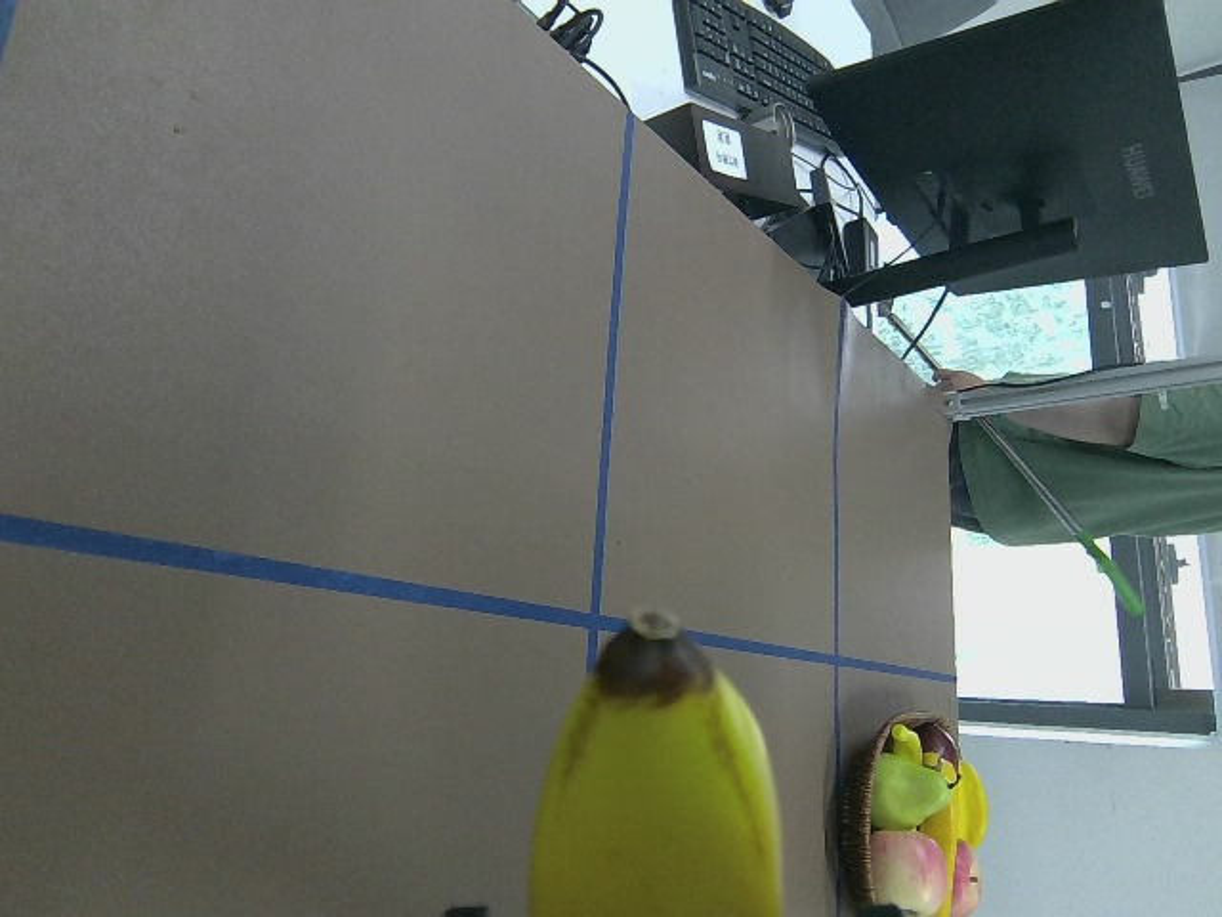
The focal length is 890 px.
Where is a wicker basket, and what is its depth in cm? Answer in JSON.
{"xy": [860, 782], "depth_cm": 85.3}
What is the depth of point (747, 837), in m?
0.121
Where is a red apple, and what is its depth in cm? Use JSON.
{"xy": [905, 858], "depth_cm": 81.6}
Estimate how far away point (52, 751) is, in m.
0.331
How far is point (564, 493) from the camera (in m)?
0.585
